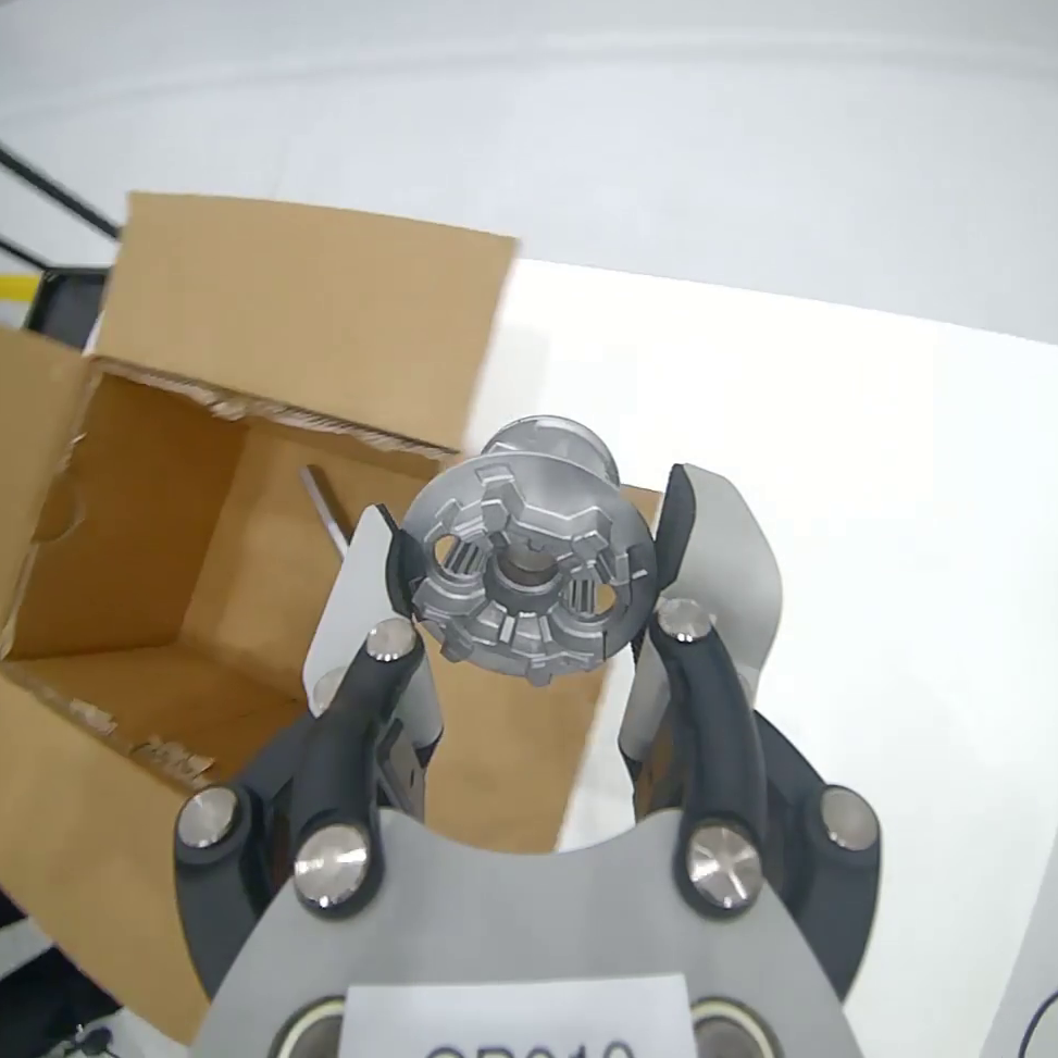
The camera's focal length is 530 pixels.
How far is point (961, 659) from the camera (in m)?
0.35
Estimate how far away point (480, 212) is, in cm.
120.2
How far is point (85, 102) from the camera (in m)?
1.58
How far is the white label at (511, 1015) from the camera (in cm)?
4.9
